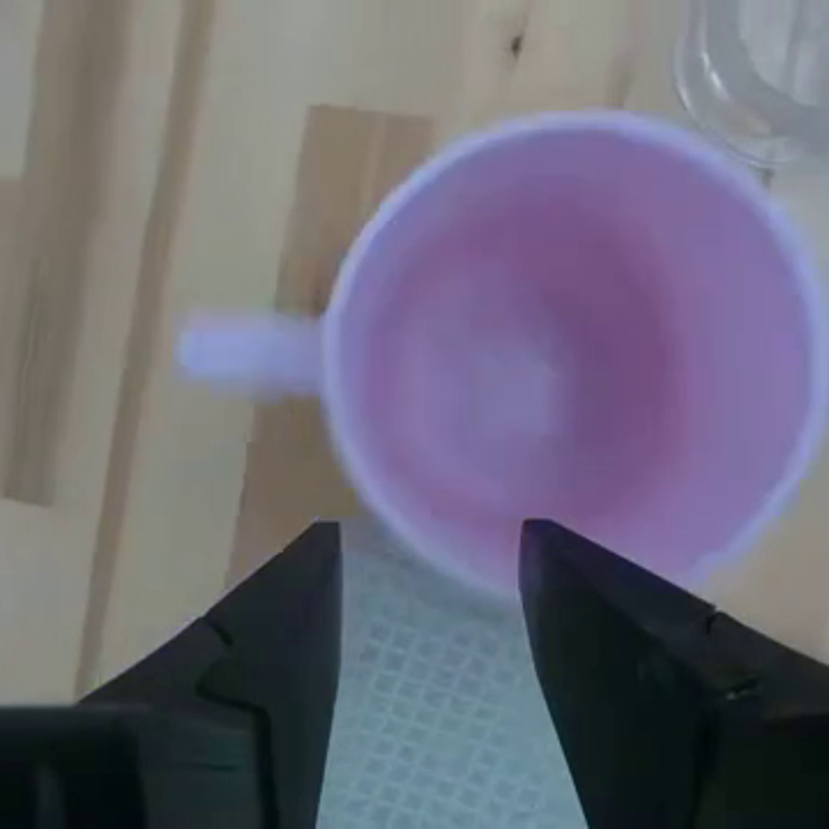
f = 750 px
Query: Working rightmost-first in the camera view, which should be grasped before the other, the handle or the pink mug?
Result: The pink mug.
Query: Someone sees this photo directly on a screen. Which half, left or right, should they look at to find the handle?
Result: Left.
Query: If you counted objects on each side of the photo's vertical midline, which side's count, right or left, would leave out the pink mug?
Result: Left.
